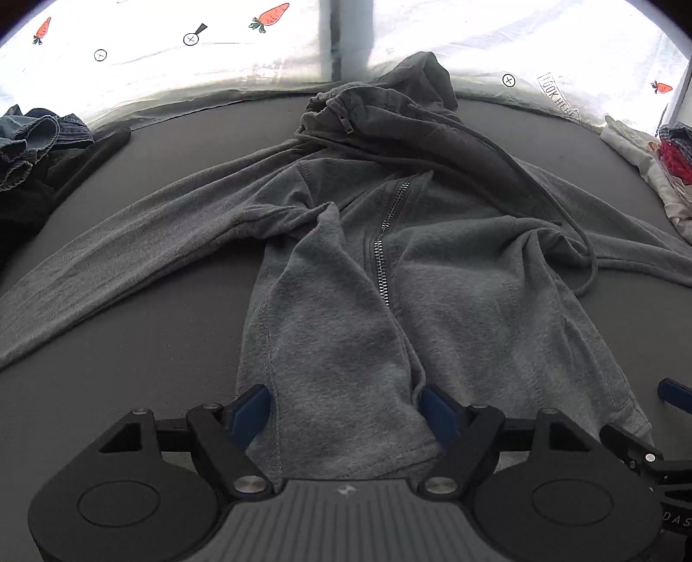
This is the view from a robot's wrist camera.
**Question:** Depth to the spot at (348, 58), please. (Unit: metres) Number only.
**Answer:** 0.406

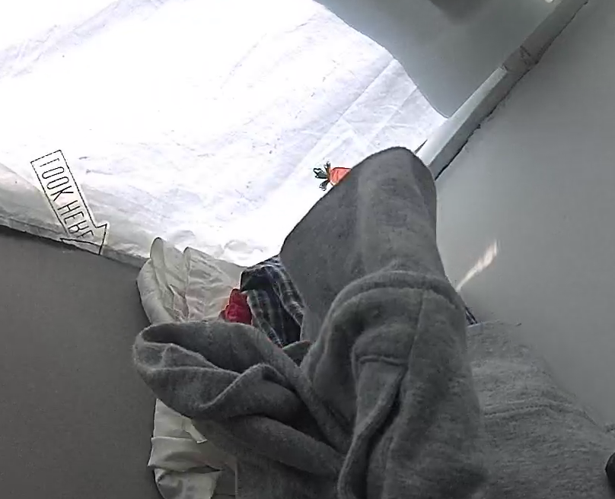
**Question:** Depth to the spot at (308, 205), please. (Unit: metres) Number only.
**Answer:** 0.705

